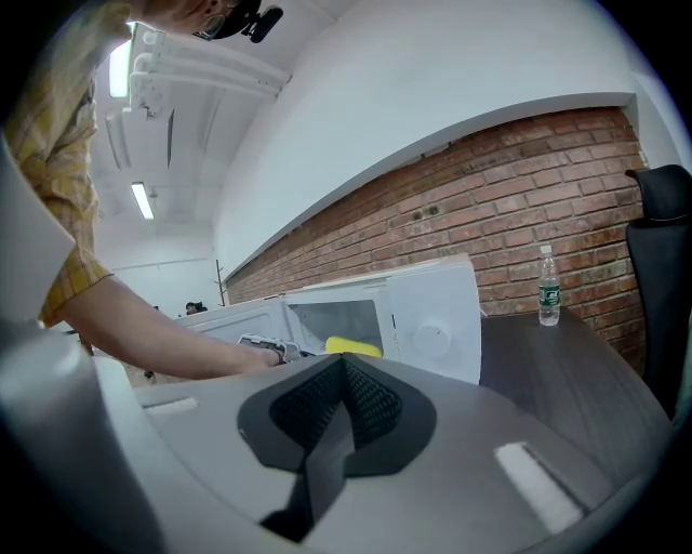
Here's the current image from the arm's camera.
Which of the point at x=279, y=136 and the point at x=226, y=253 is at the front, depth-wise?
The point at x=279, y=136.
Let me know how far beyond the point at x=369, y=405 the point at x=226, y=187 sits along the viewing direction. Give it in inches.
Around 81.1in.
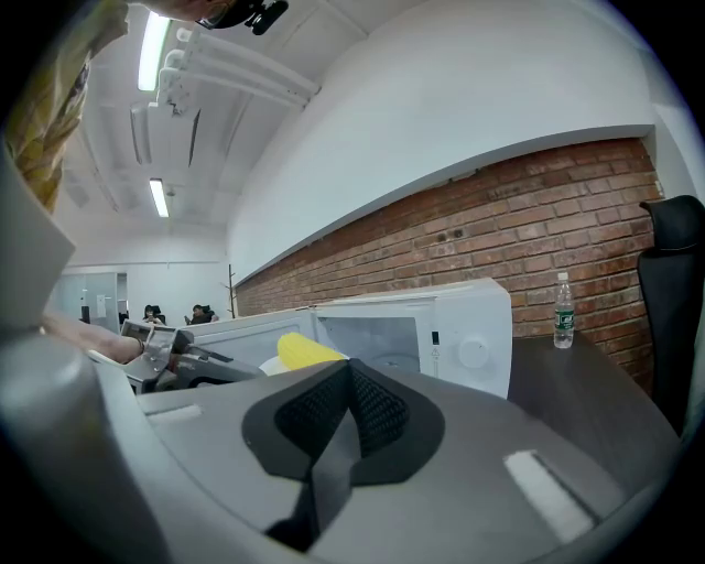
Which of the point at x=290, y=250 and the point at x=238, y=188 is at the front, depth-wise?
The point at x=290, y=250.
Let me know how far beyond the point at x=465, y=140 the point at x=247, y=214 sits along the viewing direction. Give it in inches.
Around 65.7in.
